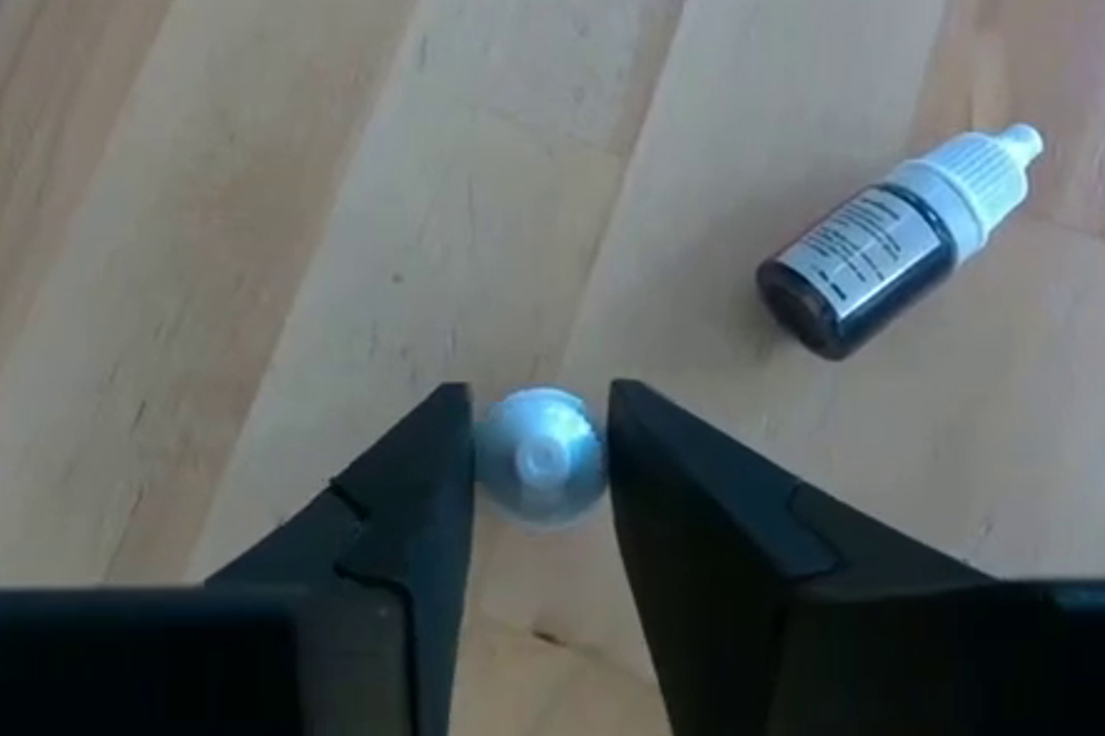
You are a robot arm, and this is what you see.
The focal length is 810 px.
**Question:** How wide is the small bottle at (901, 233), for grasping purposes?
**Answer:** 0.7 inches

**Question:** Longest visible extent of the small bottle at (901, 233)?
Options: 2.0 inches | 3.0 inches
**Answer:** 2.0 inches

